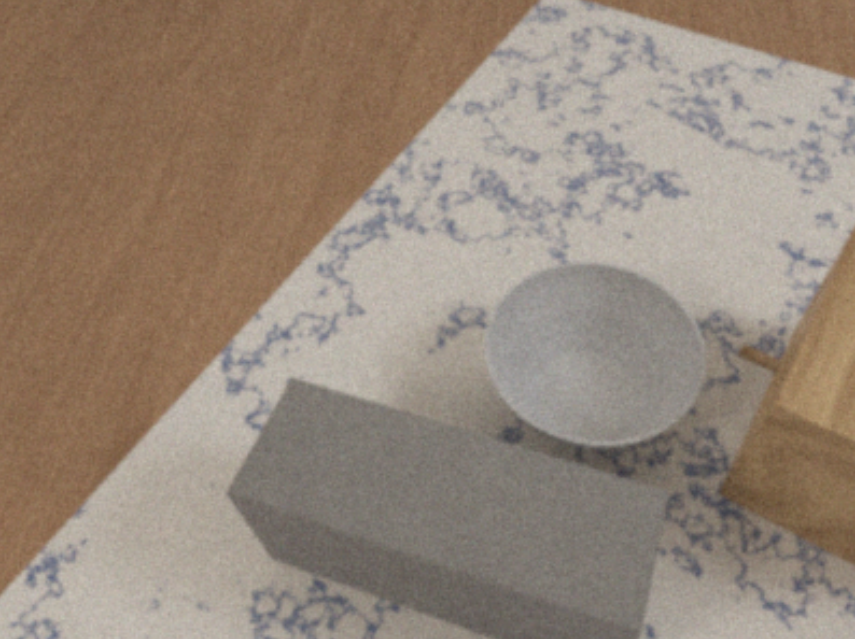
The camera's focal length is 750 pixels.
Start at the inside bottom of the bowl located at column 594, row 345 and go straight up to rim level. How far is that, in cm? about 3.4 centimeters
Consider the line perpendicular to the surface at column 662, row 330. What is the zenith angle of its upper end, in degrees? about 62°
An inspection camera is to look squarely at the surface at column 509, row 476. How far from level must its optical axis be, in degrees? about 90°
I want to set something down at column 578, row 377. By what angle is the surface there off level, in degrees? about 0°
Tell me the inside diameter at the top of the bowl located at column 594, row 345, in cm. about 8.0 centimeters
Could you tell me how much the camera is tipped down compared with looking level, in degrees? about 54°
